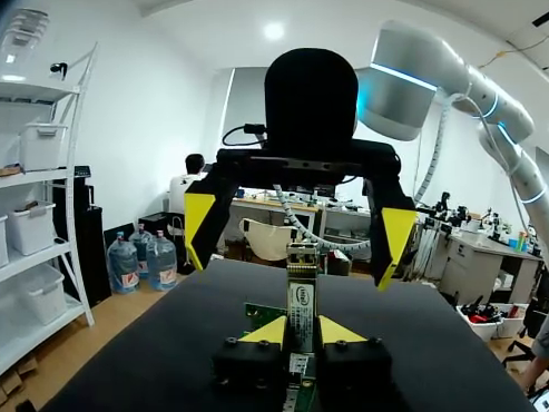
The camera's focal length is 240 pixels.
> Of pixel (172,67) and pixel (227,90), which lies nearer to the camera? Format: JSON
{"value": "pixel (172,67)"}
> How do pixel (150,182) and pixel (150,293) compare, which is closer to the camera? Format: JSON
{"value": "pixel (150,293)"}
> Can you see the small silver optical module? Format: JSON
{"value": true}
